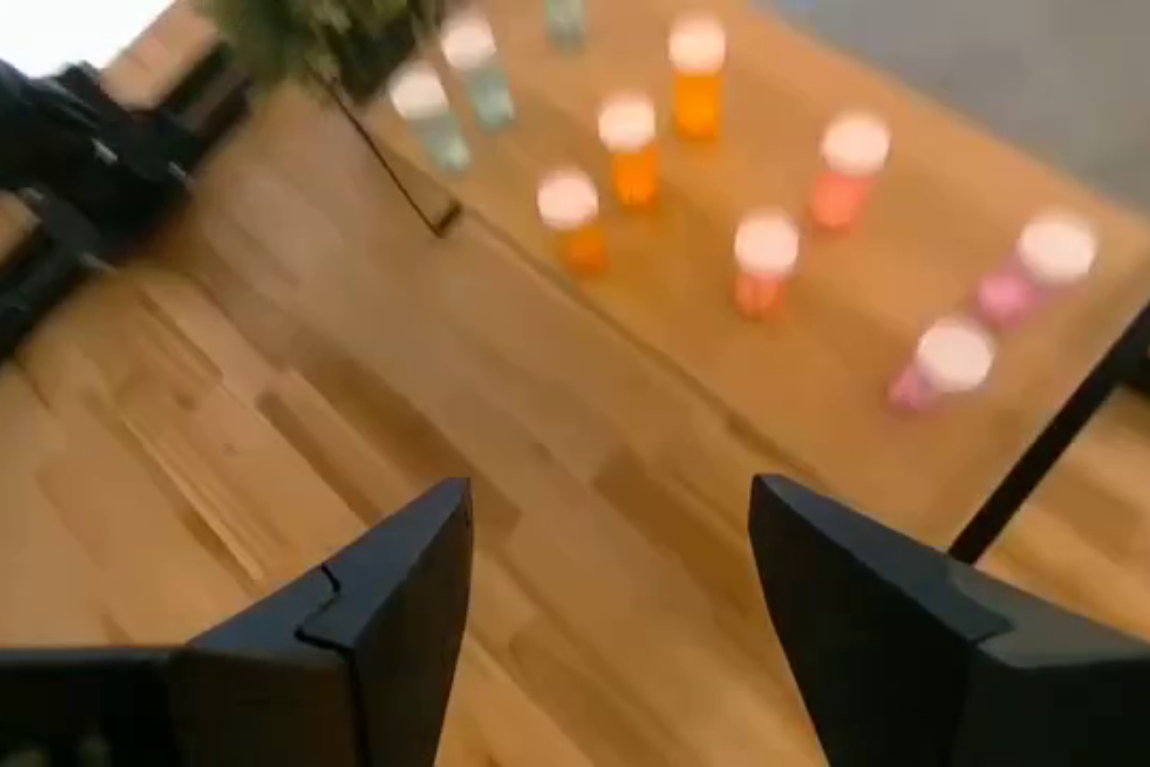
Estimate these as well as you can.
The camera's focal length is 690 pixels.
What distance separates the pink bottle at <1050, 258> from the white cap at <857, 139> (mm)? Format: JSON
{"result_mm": 90}

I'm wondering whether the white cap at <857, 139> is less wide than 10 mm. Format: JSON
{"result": false}

